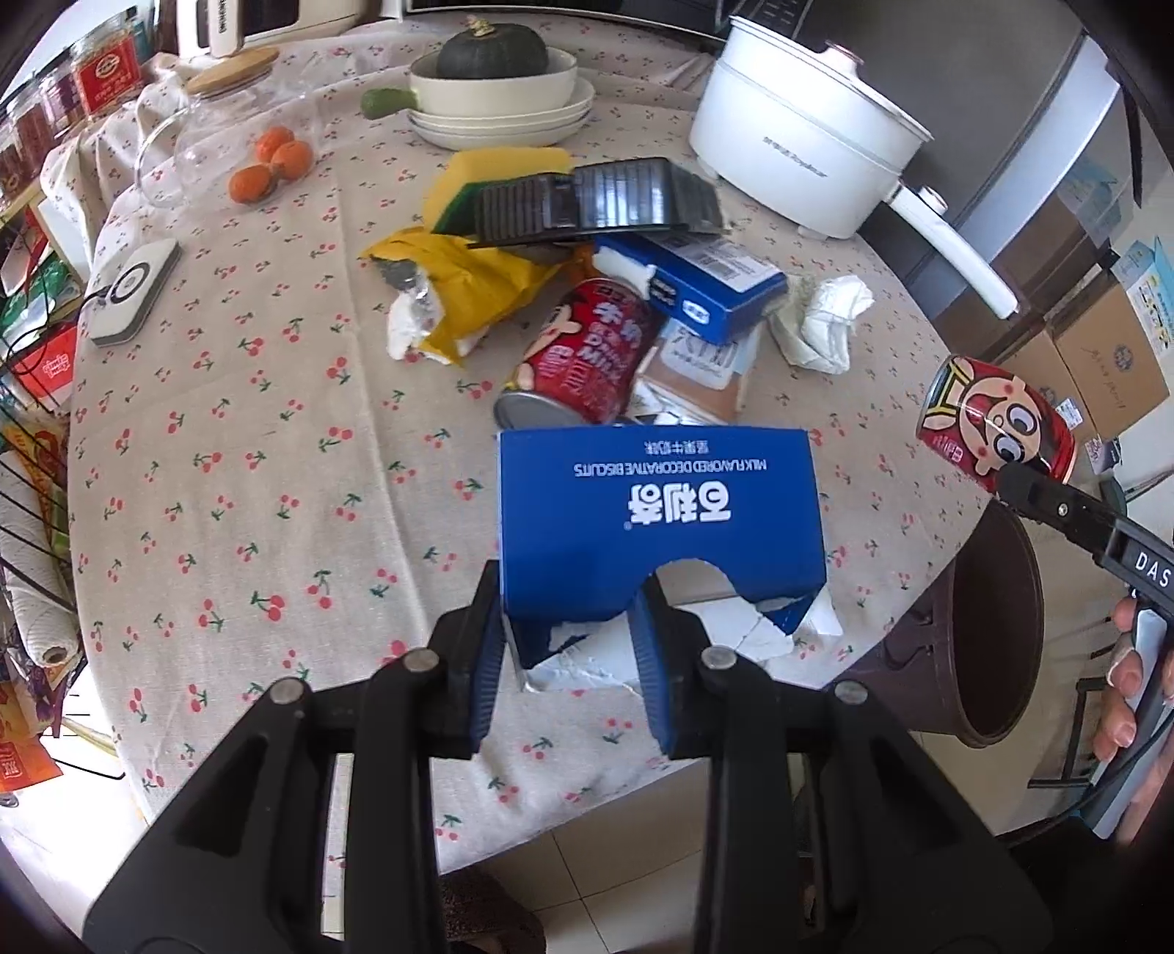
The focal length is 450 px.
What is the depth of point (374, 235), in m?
0.26
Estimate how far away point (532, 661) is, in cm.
11.2
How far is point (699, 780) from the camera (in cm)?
42.4
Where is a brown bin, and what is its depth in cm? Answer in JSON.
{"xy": [935, 647], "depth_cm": 24.4}
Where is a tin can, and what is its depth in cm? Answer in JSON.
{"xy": [572, 379], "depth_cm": 17.9}
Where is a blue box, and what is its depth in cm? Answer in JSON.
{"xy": [596, 508], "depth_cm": 10.6}
